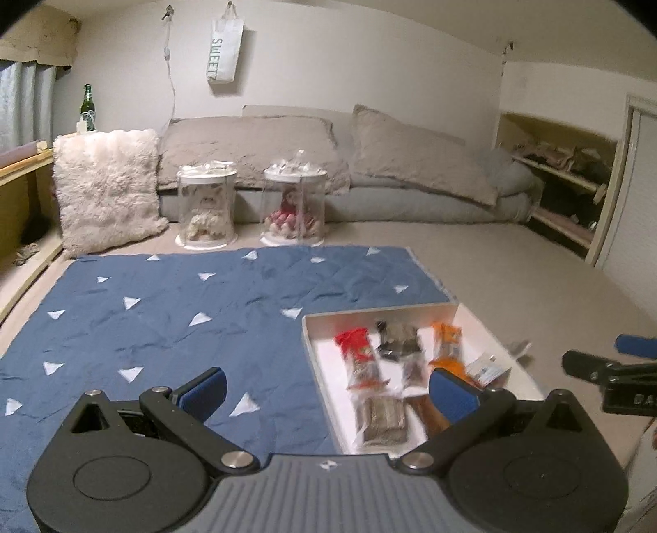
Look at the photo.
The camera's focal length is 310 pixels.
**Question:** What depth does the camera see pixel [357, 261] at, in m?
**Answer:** 0.789 metres.

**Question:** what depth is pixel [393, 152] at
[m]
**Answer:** 1.122 metres.

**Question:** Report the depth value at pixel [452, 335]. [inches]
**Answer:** 20.2 inches.

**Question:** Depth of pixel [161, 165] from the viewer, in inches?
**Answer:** 33.8 inches.

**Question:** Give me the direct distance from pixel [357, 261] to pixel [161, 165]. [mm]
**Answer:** 738 millimetres.

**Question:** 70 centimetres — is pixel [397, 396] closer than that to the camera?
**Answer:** Yep.

